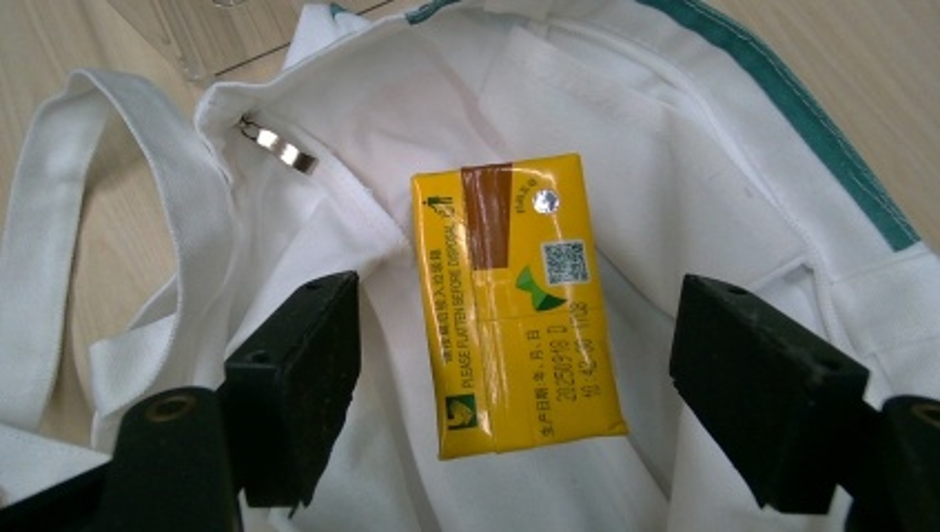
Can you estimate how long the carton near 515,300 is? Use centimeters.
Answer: 6.2 cm
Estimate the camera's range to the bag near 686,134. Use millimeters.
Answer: 178 mm
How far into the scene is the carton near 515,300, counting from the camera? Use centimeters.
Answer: 10.4 cm
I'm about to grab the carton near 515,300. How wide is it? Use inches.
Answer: 1.5 in
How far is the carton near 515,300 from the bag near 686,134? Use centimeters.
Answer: 11.6 cm
